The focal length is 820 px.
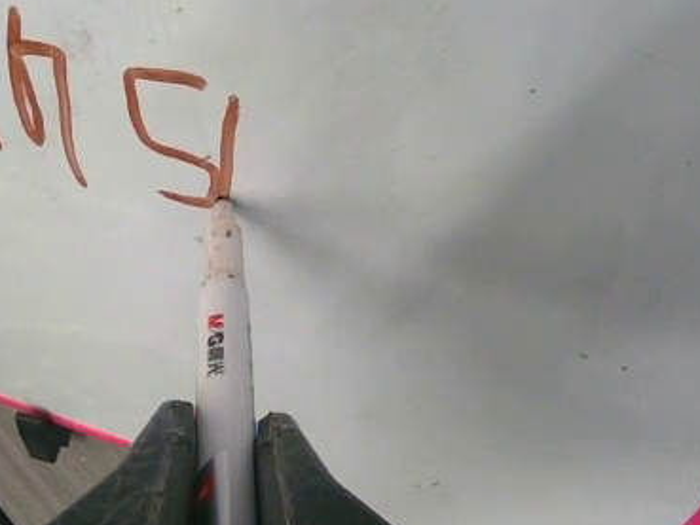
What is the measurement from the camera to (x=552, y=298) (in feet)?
0.572

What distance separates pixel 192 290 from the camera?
0.220m

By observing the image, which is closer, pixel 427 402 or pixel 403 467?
pixel 427 402

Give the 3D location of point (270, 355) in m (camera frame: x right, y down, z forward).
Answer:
(-0.023, 0.027, 0.231)

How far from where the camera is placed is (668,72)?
12.5cm

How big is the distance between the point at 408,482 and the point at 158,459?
166mm

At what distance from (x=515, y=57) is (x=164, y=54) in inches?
2.55

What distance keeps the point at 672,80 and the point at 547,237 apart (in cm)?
4.3

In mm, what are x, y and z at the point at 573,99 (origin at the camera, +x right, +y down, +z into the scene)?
(34, -25, 134)

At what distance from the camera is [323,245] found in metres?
0.186

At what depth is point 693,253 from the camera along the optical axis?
14.9 cm

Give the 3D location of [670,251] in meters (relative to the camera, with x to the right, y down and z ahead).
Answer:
(0.055, -0.002, 0.150)

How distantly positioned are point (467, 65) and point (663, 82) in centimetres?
2.8

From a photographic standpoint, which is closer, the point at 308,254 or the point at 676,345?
the point at 676,345

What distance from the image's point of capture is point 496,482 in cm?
24.3

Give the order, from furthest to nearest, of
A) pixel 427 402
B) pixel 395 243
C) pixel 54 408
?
pixel 54 408 → pixel 427 402 → pixel 395 243

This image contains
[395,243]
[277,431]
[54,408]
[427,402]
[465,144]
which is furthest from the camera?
[54,408]

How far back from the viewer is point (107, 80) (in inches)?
6.51

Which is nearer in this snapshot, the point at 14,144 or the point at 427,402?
the point at 14,144

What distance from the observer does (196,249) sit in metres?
0.204

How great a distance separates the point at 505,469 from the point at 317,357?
0.063m

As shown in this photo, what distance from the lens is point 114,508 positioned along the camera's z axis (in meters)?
0.092
